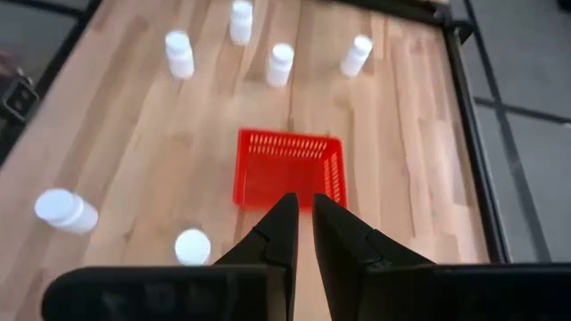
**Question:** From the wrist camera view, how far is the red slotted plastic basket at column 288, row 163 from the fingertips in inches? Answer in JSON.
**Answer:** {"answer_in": 13.9}

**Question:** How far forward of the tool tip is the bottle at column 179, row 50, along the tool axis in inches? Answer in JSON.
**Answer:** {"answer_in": 14.9}

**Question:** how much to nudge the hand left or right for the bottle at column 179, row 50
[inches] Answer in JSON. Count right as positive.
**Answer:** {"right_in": -6.8}

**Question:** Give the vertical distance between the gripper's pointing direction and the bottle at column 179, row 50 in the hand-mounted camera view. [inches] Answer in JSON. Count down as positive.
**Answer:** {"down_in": -2.2}

